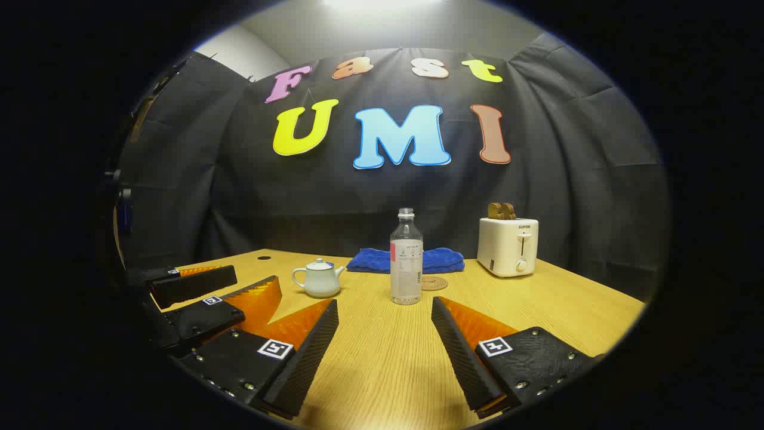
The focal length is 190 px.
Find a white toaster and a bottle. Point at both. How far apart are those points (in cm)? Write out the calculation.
White toaster: pixel (508, 236), depth ≈ 36.5 cm
Bottle: pixel (407, 243), depth ≈ 29.9 cm
Gap in the image plane ≈ 24.8 cm
Depth gap = 36.5 − 29.9 = 6.6 cm
Distance = √(gap in the image plane² + depth gap²) = √(24.8² + 6.6²) = 25.7 cm
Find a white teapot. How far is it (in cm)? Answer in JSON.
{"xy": [322, 278], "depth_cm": 32.9}
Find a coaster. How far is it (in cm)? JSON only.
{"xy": [433, 282], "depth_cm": 40.3}
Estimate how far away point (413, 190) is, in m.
0.622
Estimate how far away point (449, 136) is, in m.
0.601
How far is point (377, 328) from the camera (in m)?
0.239
